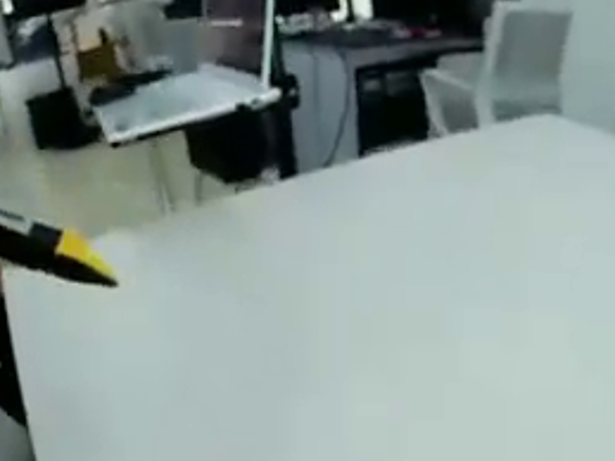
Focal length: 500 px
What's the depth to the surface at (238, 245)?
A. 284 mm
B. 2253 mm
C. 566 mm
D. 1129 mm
C
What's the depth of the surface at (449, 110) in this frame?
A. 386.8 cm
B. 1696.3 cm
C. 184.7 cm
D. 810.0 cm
C
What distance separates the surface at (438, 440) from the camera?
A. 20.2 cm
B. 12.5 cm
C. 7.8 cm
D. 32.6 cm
D
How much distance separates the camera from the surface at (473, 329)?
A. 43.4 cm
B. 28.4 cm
A
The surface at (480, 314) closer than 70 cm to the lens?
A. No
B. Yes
B
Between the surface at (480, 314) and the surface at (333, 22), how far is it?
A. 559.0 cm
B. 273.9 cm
B
